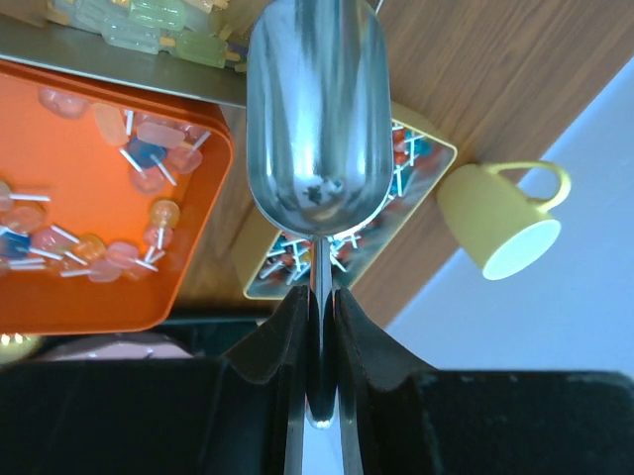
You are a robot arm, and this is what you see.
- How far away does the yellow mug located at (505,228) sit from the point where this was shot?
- Close to 34.6 cm.
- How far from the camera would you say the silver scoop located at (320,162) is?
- It's about 13.6 cm away.
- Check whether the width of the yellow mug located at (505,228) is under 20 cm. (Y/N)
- Y
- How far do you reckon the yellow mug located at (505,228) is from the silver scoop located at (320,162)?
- It's about 26.6 cm.
